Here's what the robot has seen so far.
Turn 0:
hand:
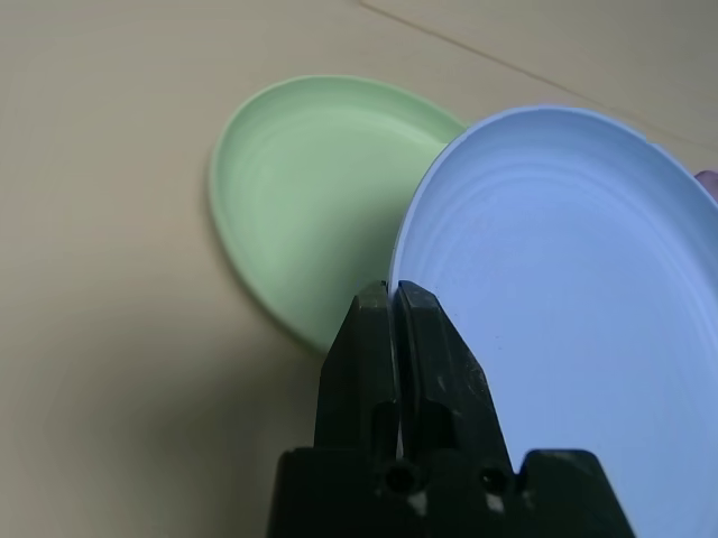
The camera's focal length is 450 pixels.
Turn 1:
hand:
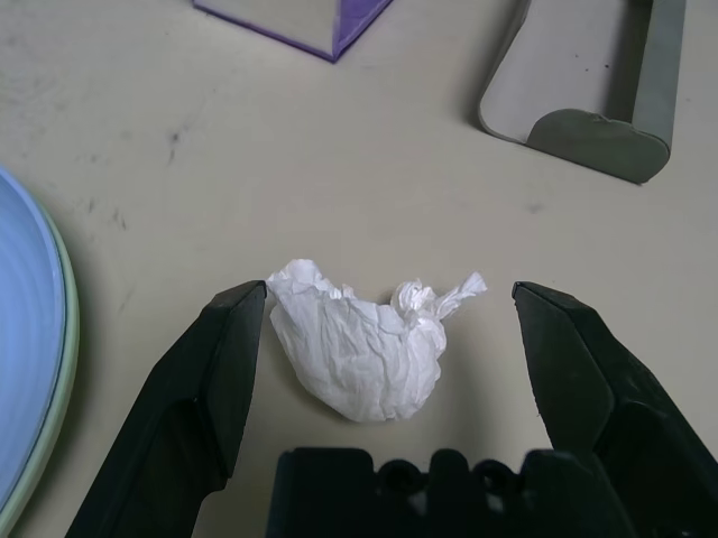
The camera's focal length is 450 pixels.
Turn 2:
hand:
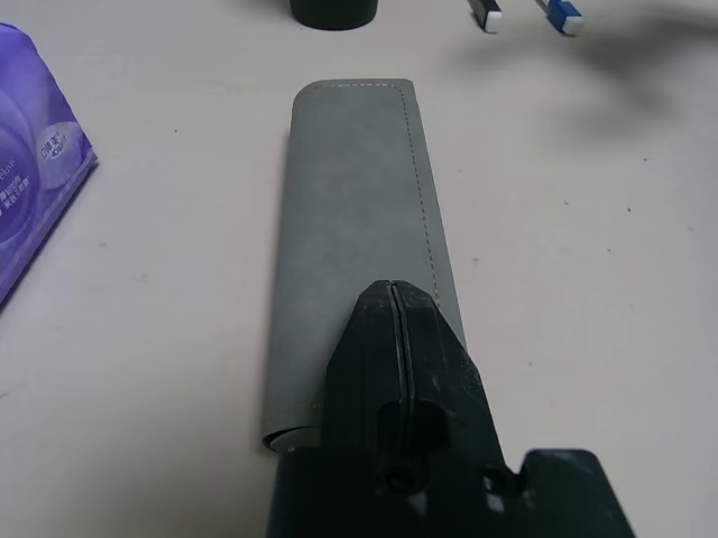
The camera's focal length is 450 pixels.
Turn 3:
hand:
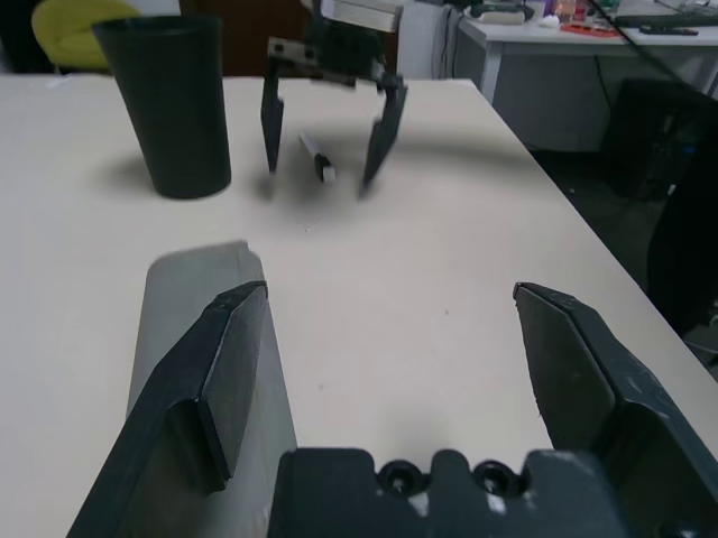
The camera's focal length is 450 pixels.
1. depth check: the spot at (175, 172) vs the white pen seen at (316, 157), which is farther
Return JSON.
{"value": "white pen seen at (316, 157)"}
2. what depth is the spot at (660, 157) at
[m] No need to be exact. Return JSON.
{"value_m": 1.90}
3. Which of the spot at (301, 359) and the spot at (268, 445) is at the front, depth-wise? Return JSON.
{"value": "spot at (268, 445)"}
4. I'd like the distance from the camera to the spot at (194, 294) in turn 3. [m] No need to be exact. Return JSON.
{"value_m": 0.21}
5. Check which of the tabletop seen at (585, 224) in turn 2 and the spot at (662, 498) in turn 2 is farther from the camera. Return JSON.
{"value": "tabletop seen at (585, 224) in turn 2"}
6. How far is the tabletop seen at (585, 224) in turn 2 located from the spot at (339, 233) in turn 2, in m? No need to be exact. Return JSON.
{"value_m": 0.12}
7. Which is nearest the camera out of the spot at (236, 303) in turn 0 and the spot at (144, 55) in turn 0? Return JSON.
{"value": "spot at (236, 303) in turn 0"}
